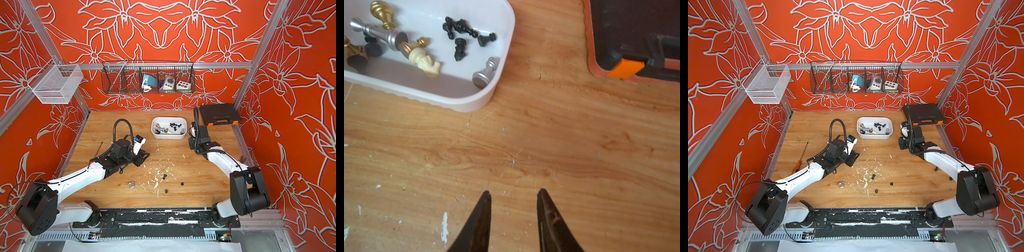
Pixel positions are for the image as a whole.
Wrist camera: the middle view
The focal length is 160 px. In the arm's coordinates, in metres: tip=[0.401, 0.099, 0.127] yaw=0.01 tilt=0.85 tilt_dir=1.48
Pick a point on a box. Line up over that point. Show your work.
Box: at (418, 91)
Going straight down, the gripper lands at: (506, 187)
Error right in the picture ≈ -0.096 m
Error up in the picture ≈ 0.086 m
Picture right, in the arm's axes = (cos(yaw), sin(yaw)) = (cos(0.01), sin(0.01)) = (1.000, 0.010)
Picture up, in the arm's axes = (-sin(yaw), cos(yaw)) = (-0.010, 1.000)
Move = error right × picture right + error up × picture up = -0.096 × (1.000, 0.010) + 0.086 × (-0.010, 1.000) = (-0.097, 0.085) m
Target = tip + move = (0.401, 0.099) + (-0.097, 0.085) = (0.304, 0.184) m
Length of the move = √((-0.097)² + 0.085²) = 0.129 m
Already lined up (within 0.02 m)? 0.129 ≥ 0.02, so no
